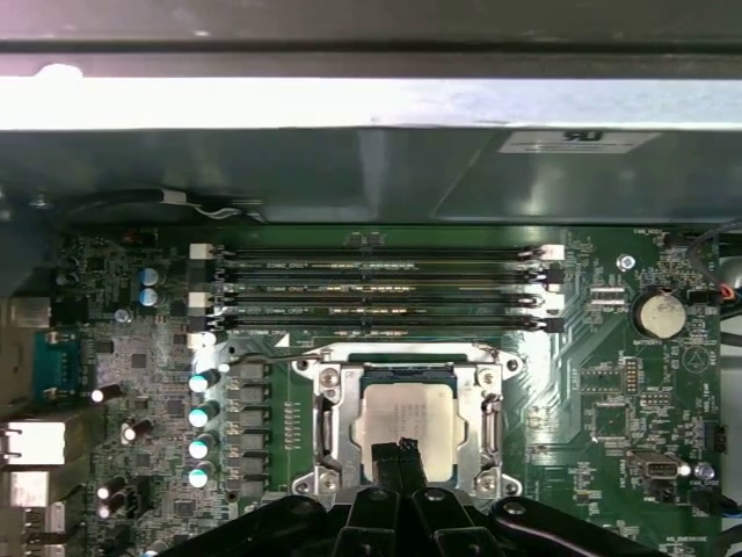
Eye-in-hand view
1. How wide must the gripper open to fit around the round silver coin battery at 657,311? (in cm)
around 2 cm
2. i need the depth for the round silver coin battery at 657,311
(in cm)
around 20 cm
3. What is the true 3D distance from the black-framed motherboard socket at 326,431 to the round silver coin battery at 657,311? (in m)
around 0.16 m
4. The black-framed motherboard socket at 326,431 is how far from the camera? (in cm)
around 20 cm
